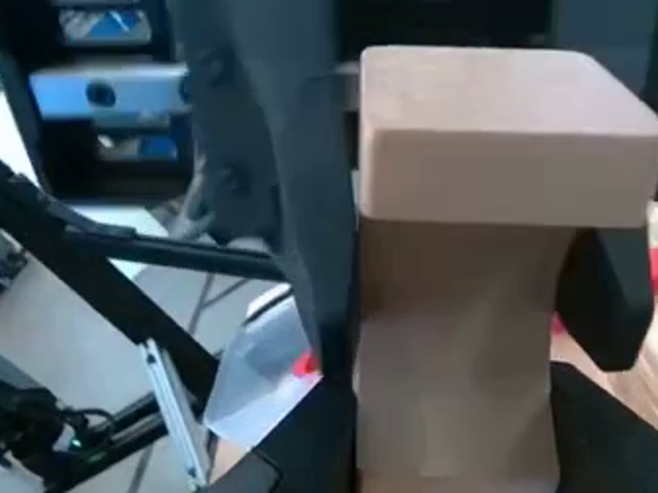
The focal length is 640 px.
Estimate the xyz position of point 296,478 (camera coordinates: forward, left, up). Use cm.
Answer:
(6.7, 0.3, -2.5)

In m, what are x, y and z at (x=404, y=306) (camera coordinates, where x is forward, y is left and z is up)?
(0.089, -0.011, -0.009)

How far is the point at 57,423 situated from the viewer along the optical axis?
75.7cm

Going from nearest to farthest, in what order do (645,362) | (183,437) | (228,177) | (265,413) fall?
(228,177)
(645,362)
(265,413)
(183,437)

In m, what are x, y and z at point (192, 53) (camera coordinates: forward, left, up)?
(0.122, 0.025, 0.035)

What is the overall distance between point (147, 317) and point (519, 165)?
1.944 feet

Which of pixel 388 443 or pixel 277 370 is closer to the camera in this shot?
pixel 388 443

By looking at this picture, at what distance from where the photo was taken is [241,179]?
0.134 m

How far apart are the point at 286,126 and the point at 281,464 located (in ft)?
0.183

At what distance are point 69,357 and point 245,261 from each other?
344.4 centimetres

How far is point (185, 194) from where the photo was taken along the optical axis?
0.518 feet

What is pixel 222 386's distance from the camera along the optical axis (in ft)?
1.870

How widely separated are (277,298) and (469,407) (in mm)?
578

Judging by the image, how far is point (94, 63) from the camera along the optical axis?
0.144 metres

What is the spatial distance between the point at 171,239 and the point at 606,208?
1.801 feet

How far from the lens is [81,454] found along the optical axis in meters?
0.755

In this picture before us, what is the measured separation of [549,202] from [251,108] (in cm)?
7.0

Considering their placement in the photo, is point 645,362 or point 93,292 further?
point 93,292

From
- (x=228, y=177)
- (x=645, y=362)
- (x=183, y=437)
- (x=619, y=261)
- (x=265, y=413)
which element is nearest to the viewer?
(x=619, y=261)

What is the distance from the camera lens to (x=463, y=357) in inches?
3.54

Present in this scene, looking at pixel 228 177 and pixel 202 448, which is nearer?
pixel 228 177

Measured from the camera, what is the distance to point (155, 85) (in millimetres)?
140

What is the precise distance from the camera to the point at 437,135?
6.9 centimetres
